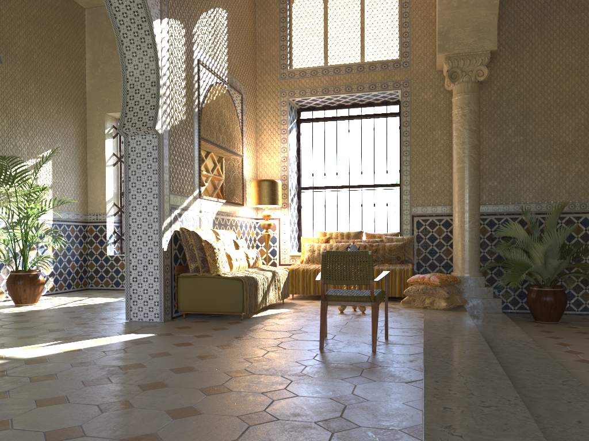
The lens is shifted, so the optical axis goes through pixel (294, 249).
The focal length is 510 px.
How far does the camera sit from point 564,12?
11.4 m

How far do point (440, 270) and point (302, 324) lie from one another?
17.2 ft

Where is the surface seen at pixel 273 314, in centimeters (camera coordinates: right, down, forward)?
(-38, 119, 927)

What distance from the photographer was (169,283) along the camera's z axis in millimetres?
8645

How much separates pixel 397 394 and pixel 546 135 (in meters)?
9.42

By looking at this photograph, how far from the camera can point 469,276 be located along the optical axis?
1103cm

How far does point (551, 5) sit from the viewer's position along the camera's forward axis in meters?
11.4

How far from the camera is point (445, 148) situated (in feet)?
39.5

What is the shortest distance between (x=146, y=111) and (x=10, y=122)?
17.9ft

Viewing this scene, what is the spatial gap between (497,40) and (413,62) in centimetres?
206

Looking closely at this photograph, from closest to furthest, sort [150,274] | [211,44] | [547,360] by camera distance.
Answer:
[547,360] < [150,274] < [211,44]

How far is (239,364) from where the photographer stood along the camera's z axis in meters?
5.46

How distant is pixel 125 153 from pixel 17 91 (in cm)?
552

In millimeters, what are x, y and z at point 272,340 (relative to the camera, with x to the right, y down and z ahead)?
(-288, 1223, 6807)

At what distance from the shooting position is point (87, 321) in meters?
8.62

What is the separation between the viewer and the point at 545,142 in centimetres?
1152

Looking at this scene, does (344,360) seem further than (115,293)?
No

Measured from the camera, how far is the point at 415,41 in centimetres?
1218

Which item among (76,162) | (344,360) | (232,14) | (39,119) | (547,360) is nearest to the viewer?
(344,360)

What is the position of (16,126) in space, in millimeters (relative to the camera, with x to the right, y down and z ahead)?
(-6536, -2879, 11969)

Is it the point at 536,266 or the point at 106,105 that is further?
the point at 106,105

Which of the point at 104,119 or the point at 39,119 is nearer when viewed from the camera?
the point at 39,119

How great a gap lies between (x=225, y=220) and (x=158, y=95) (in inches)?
136
